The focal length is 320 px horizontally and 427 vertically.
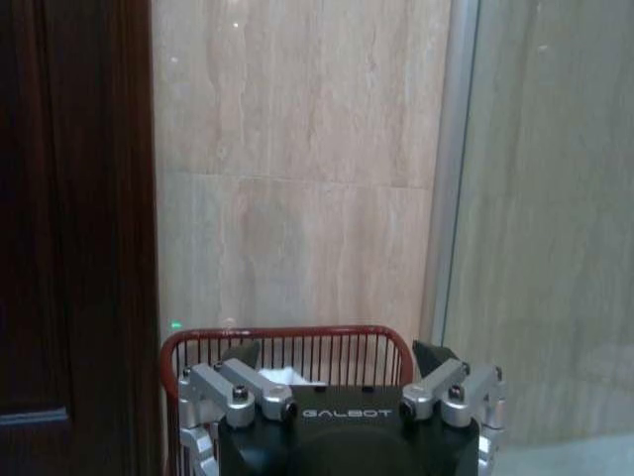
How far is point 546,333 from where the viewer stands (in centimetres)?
71.8

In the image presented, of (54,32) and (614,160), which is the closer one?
(54,32)

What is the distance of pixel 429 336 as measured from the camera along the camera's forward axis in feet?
2.00

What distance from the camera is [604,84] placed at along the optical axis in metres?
0.64

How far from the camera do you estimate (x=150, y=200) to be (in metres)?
0.48

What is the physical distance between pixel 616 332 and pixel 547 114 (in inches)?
18.06

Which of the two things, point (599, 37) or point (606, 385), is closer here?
point (599, 37)

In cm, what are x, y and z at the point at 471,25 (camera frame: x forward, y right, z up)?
(53.4, 25.2, 27.4)

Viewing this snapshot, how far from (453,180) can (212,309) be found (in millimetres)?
450

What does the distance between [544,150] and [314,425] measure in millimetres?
692

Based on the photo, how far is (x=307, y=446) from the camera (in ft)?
0.38

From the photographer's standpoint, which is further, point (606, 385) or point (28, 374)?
point (606, 385)

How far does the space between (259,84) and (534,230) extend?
1.895 ft

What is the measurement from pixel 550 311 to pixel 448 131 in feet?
1.35

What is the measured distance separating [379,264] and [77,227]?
551 mm

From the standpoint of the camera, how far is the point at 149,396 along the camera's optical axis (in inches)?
20.87

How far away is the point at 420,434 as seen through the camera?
0.12 meters

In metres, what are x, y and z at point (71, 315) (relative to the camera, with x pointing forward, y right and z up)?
(0.599, -0.466, -0.101)

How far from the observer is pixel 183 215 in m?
0.51

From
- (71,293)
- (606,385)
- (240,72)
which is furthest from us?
(606,385)

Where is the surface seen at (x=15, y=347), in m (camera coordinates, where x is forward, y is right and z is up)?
(0.589, -0.561, -0.143)

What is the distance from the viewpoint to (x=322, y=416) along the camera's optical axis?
0.13 meters

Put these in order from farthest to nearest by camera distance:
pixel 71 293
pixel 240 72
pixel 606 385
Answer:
pixel 606 385
pixel 71 293
pixel 240 72
